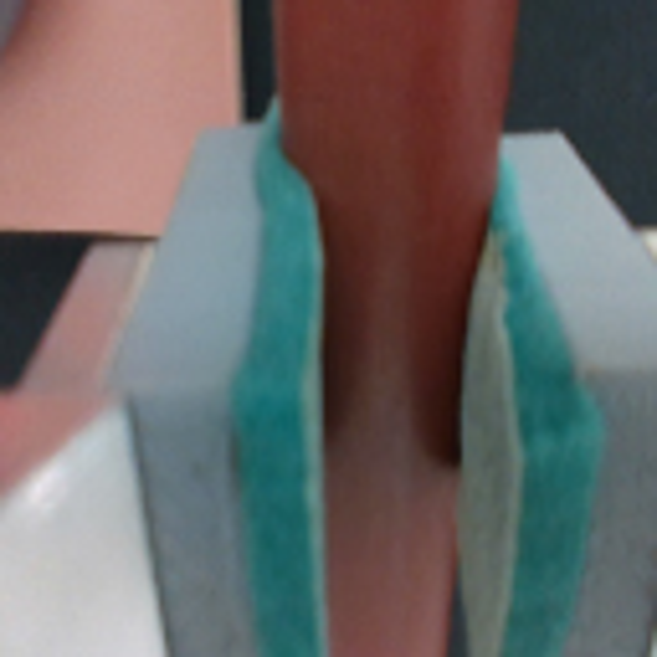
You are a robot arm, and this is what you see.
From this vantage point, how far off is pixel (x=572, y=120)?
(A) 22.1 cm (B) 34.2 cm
A
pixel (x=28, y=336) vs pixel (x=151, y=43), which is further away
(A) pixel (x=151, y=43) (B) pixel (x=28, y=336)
B
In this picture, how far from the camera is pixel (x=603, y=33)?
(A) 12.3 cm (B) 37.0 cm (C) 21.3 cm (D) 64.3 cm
C
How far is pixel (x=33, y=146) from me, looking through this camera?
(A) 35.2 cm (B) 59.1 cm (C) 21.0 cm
C
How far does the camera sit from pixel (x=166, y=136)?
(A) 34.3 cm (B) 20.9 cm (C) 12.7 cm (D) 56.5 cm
B
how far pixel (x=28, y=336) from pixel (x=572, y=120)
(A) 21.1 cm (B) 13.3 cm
A
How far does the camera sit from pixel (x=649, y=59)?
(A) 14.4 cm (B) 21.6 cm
B
